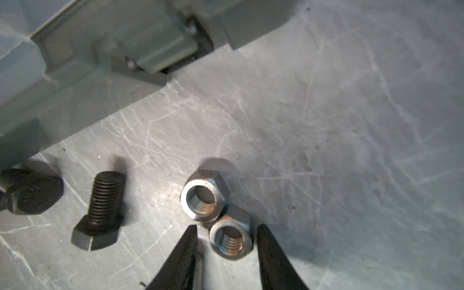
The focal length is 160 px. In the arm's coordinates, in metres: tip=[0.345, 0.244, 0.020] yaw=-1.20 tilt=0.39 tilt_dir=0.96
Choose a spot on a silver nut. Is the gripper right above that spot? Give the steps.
Silver nut: at (229, 242)
Spot straight below the gripper: (225, 233)
Offset right in the picture ≈ 0.003 m
Offset up in the picture ≈ -0.003 m
Picture right, in the arm's axes = (cos(yaw), sin(yaw)) = (cos(-1.20), sin(-1.20)) = (0.362, -0.932)
Picture up, in the arm's axes = (-sin(yaw), cos(yaw)) = (0.932, 0.362)
Move = offset right × picture right + offset up × picture up = 0.003 × (0.362, -0.932) + (-0.003) × (0.932, 0.362) = (-0.002, -0.004) m
New position = tip + move = (0.345, 0.244) + (-0.002, -0.004) = (0.343, 0.240) m
Distance to move = √((-0.002)² + (-0.004)²) = 0.004 m
Lined up (within 0.02 m)? 0.004 < 0.02, so yes
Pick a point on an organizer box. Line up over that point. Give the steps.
Organizer box: at (75, 75)
Spot straight below the gripper: (225, 233)
Offset right in the picture ≈ -0.036 m
Offset up in the picture ≈ 0.075 m
Picture right, in the arm's axes = (cos(yaw), sin(yaw)) = (cos(-1.20), sin(-1.20)) = (0.362, -0.932)
Picture up, in the arm's axes = (-sin(yaw), cos(yaw)) = (0.932, 0.362)
Move = offset right × picture right + offset up × picture up = -0.036 × (0.362, -0.932) + 0.075 × (0.932, 0.362) = (0.057, 0.061) m
New position = tip + move = (0.345, 0.244) + (0.057, 0.061) = (0.402, 0.305) m
Distance to move = √(0.057² + 0.061²) = 0.083 m
Lined up before moving (within 0.02 m)? 0.083 ≥ 0.02, so no
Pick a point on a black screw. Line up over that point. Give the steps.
Black screw: at (100, 211)
Spot straight below the gripper: (225, 233)
Offset right in the picture ≈ -0.075 m
Offset up in the picture ≈ 0.010 m
Picture right, in the arm's axes = (cos(yaw), sin(yaw)) = (cos(-1.20), sin(-1.20)) = (0.362, -0.932)
Picture up, in the arm's axes = (-sin(yaw), cos(yaw)) = (0.932, 0.362)
Move = offset right × picture right + offset up × picture up = -0.075 × (0.362, -0.932) + 0.010 × (0.932, 0.362) = (-0.018, 0.074) m
New position = tip + move = (0.345, 0.244) + (-0.018, 0.074) = (0.327, 0.318) m
Distance to move = √((-0.018)² + 0.074²) = 0.076 m
Lined up before moving (within 0.02 m)? 0.076 ≥ 0.02, so no
